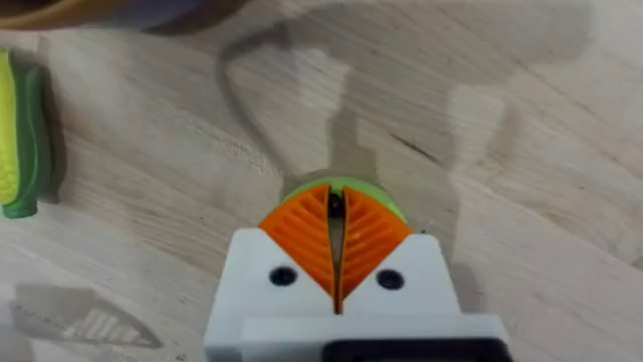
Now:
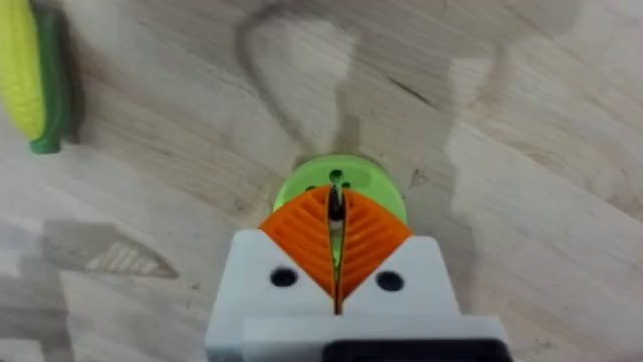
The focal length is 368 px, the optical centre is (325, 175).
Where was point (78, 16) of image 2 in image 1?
[63, 71]
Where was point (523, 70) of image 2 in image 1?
[536, 127]
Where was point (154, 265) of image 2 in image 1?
[135, 334]
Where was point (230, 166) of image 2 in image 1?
[221, 227]
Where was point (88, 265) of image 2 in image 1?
[63, 334]
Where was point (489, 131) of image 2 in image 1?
[501, 190]
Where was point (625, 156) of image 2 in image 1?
out of view
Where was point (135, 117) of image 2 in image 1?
[119, 175]
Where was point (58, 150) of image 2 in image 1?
[34, 212]
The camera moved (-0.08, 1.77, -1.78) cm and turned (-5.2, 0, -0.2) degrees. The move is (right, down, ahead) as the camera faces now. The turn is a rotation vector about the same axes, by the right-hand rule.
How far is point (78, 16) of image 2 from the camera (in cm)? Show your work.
Match in image 1: (63, 71)
Lens distortion: small
Corrected for the turn = (63, 71) rotated by (5.2, 0, 0.2) degrees = (55, 33)
Shift in x = 55 − 78 = -23 px
Pixels from centre = 55 − 325 = -270 px
Depth = (focal length × move right − pixels from centre × move ahead) / shift = (368 × (-0.08) − (-270) × (-1.78)) / (-23) = (-29.44 − 480.6) / (-23) = -510.04 / (-23) = 22.2 cm
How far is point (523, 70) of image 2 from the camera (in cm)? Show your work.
Match in image 1: (536, 127)
Lens distortion: small
Corrected for the turn = (536, 127) rotated by (5.2, 0, 0.2) degrees = (540, 93)
Shift in y = 93 − 70 = 23 px
Pixels from centre = 93 − 175 = -82 px
Depth = (focal length × move down − pixels from centre × move ahead) / shift = (368 × 1.77 − (-82) × (-1.78)) / 23 = (651.36 − 145.96) / 23 = 505.4 / 23 = 22.0 cm
